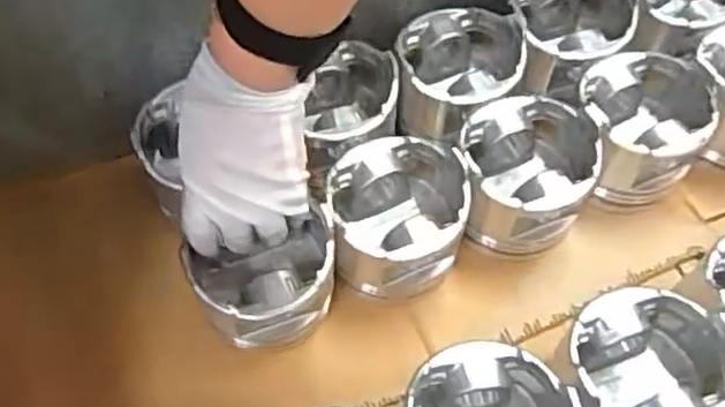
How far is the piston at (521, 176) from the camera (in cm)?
57.0
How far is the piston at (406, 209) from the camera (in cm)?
55.0
